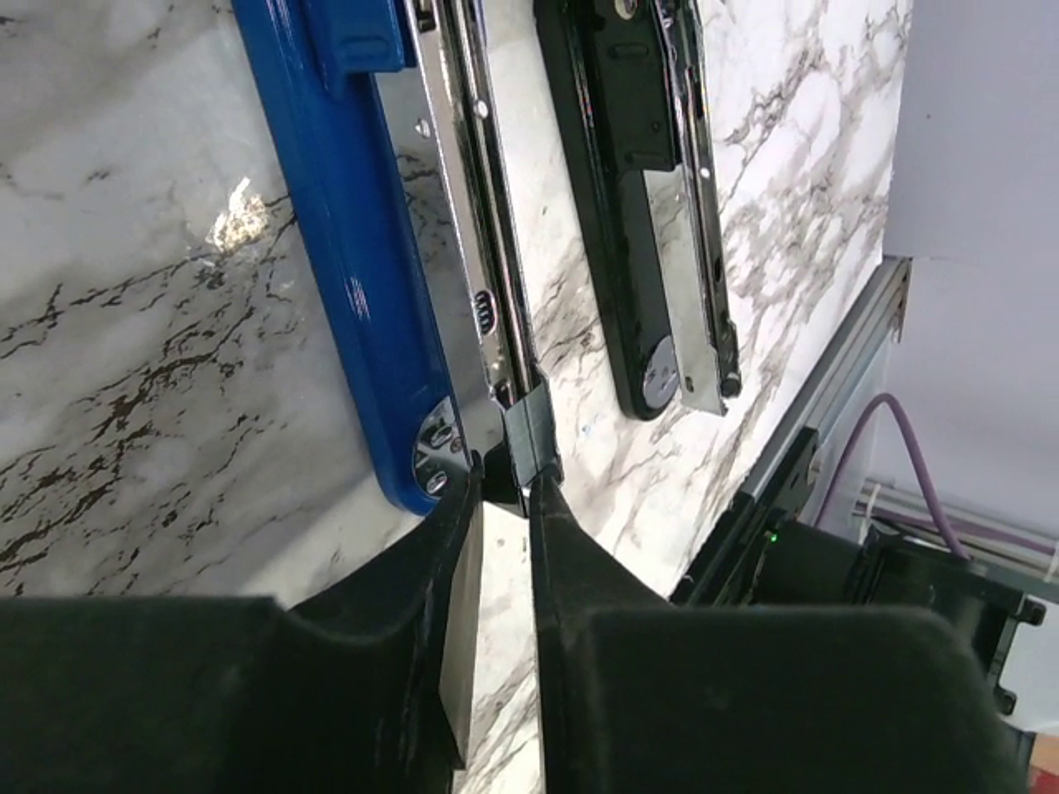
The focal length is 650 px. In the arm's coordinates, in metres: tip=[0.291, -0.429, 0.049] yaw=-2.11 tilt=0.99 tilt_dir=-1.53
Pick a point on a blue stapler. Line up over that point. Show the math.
Blue stapler: pixel (373, 86)
Where the gripper would land: (456, 466)
Offset right in the image ≈ -0.015 m
Offset up in the image ≈ 0.083 m
Image right, in the arm's axes = (cos(yaw), sin(yaw)) = (cos(-2.11), sin(-2.11)) = (-0.513, -0.858)
Image up, in the arm's axes = (-sin(yaw), cos(yaw)) = (0.858, -0.513)
Move = offset right × image right + offset up × image up = -0.015 × (-0.513, -0.858) + 0.083 × (0.858, -0.513) = (0.079, -0.030) m
Target = tip + move = (0.291, -0.429) + (0.079, -0.030) = (0.370, -0.459) m
Distance to move = √(0.079² + (-0.030)²) = 0.085 m
Lined up already (within 0.02 m)? 0.085 ≥ 0.02, so no
